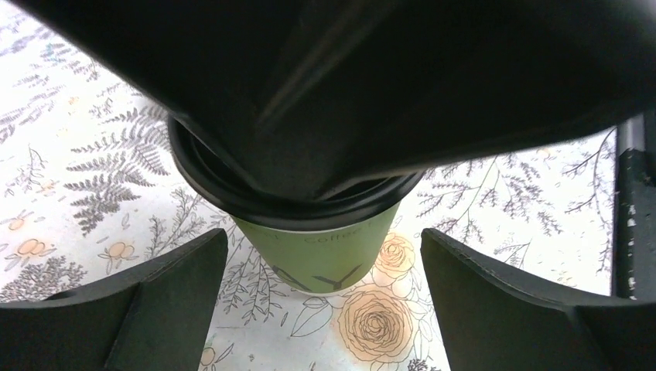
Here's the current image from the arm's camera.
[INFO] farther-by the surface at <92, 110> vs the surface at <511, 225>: 8.4 cm
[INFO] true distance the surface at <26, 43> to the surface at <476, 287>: 49.7 cm
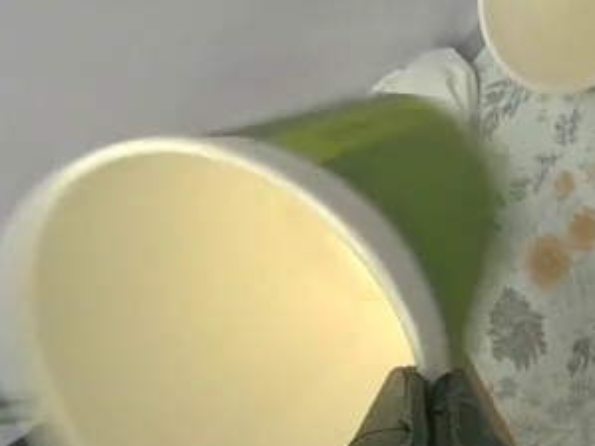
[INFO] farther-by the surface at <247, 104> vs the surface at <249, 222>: 52.1 cm
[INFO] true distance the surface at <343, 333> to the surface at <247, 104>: 52.6 cm
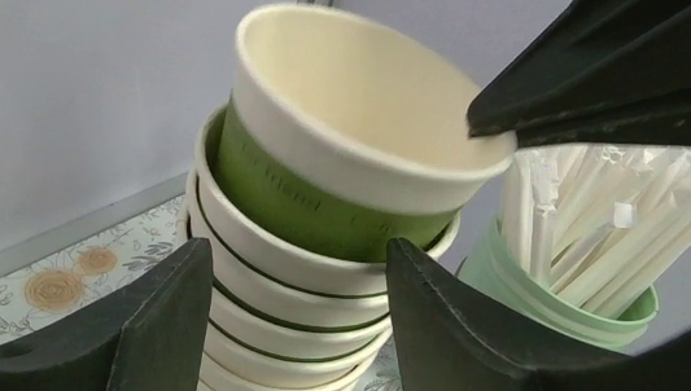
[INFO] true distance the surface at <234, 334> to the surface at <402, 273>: 7.3 cm
